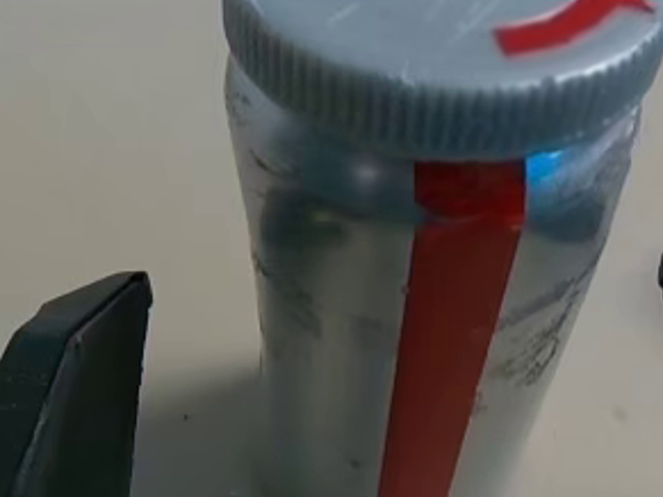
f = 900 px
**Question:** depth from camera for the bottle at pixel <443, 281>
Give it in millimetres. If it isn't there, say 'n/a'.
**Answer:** 97

